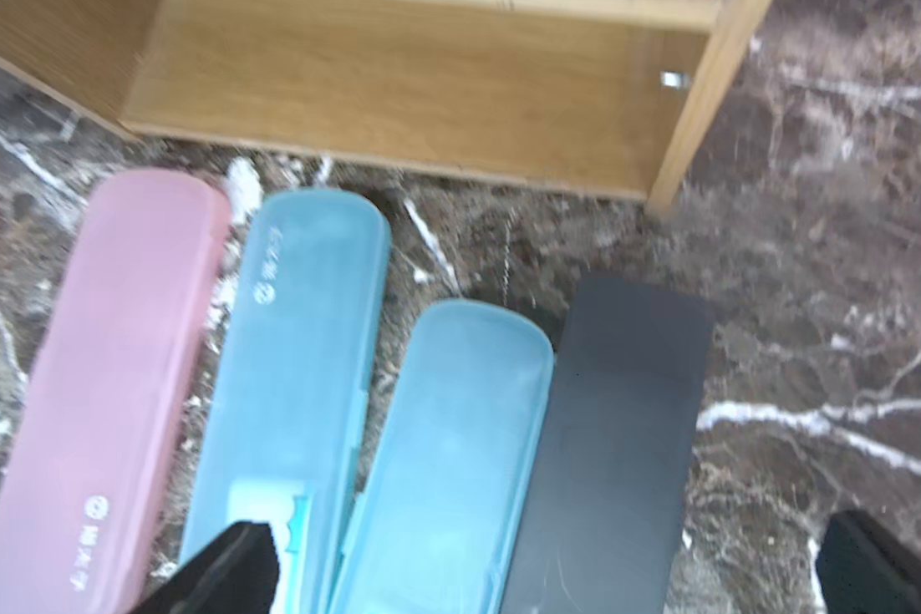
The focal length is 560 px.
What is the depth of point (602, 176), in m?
0.297
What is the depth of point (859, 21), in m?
0.332
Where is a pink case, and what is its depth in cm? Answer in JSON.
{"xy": [62, 563], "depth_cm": 26.6}
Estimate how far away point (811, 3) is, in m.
0.337
